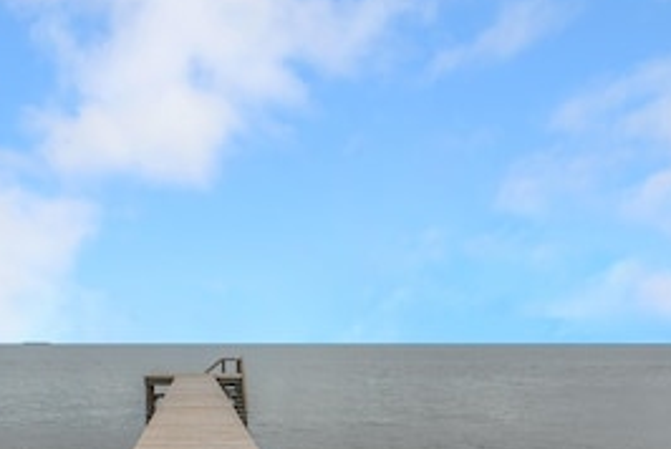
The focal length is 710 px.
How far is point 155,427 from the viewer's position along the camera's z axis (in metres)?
14.4

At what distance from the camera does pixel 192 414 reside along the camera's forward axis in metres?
16.7

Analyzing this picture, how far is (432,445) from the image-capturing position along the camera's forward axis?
30962mm

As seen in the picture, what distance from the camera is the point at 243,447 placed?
12187 mm

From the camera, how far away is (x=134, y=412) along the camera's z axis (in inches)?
1669
